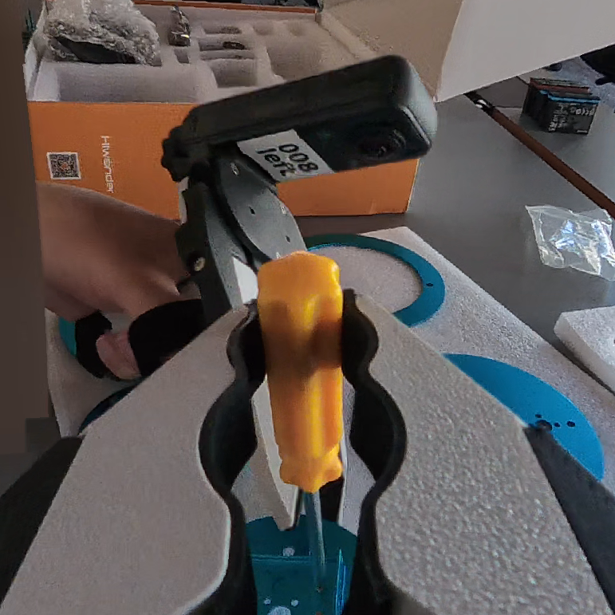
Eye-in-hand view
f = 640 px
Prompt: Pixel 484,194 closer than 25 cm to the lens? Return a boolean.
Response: false

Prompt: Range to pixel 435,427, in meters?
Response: 0.094 m

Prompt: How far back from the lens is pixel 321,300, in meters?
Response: 0.120 m

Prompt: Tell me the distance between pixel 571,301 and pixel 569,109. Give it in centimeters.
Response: 36.5 cm

